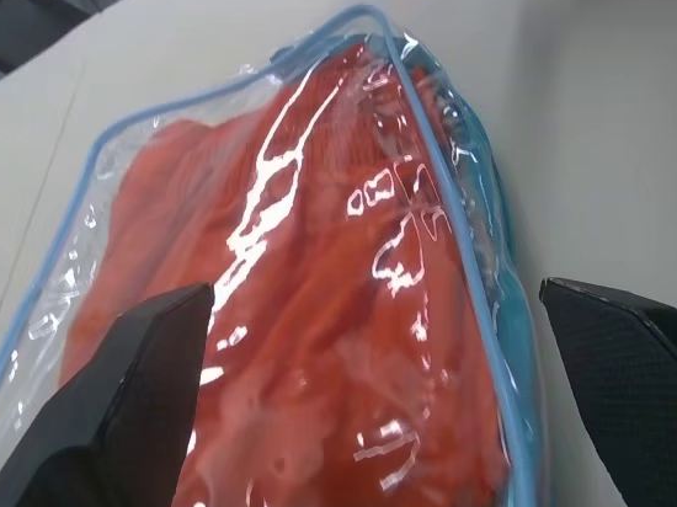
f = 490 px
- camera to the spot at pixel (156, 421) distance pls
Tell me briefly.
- The spot at pixel (156, 421) sits about 0.069 meters away.
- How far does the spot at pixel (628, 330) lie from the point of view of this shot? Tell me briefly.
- Somewhere near 0.075 meters.
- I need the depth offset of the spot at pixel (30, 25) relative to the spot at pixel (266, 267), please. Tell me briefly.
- by 0.807 meters
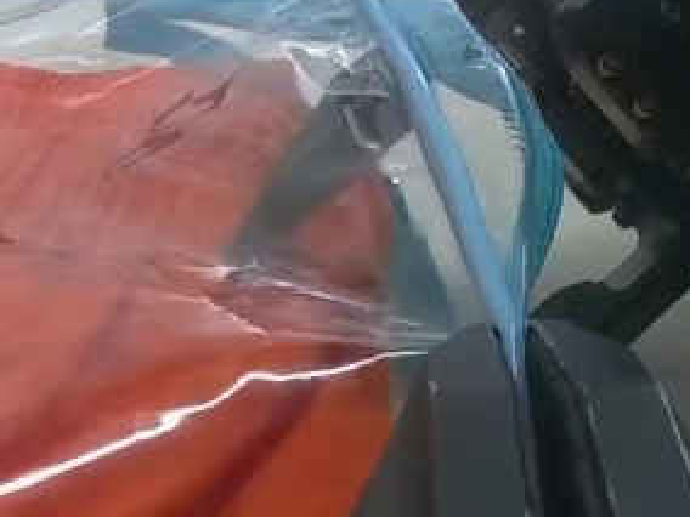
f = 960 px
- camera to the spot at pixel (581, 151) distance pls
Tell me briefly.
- The spot at pixel (581, 151) sits about 0.178 meters away.
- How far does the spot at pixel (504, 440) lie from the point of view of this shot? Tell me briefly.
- Somewhere near 0.070 meters.
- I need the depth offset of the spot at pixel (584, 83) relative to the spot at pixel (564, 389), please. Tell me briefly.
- by 0.089 meters
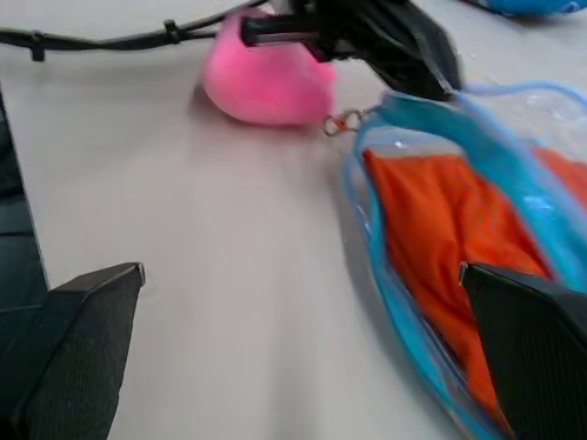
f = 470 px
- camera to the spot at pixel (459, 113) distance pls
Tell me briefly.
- The spot at pixel (459, 113) sits about 0.197 meters away.
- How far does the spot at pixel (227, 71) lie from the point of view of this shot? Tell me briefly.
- Somewhere near 0.279 meters.
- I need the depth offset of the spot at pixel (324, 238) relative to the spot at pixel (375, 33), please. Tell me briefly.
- by 0.035 meters
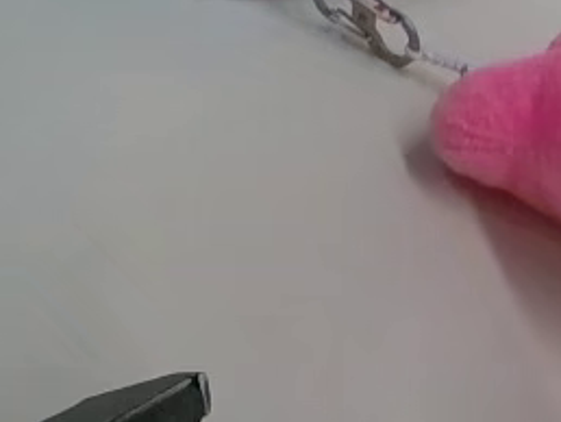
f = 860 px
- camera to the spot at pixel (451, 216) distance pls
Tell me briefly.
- The spot at pixel (451, 216) sits about 0.182 meters away.
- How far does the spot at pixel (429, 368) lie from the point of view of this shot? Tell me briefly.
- Somewhere near 0.148 meters.
